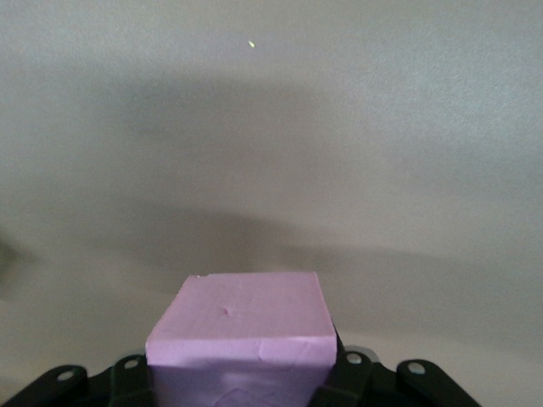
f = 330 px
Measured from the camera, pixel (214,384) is 10.9 cm away.
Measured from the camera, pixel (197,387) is 10.9 cm away.
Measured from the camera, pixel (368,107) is 19.7 cm away.
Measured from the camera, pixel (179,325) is 11.6 cm away.
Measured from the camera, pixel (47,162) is 23.3 cm away.
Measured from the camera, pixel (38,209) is 24.6 cm away.
